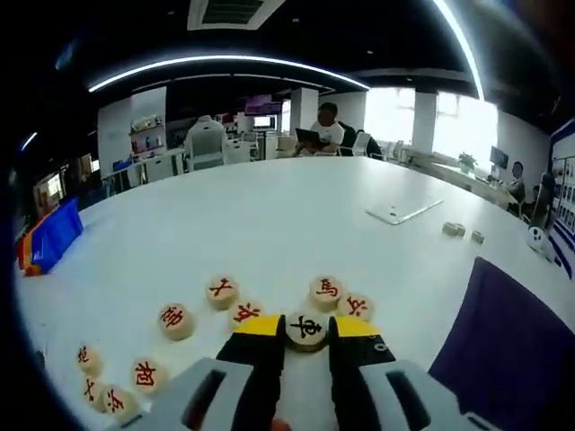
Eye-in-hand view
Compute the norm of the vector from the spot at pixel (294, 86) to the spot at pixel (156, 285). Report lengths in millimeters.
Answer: 6771 millimeters.
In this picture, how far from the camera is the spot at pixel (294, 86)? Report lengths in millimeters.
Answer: 4900 millimeters.
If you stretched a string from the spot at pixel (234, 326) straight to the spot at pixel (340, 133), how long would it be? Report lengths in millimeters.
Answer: 2318 millimeters.
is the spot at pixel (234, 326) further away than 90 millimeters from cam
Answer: Yes.
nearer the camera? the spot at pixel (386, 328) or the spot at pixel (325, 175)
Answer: The spot at pixel (386, 328).
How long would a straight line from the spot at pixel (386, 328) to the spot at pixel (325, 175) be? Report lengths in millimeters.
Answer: 448 millimeters.
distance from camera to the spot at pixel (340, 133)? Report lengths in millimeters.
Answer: 2009 millimeters.
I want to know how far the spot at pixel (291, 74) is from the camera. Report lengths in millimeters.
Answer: 3916 millimeters.
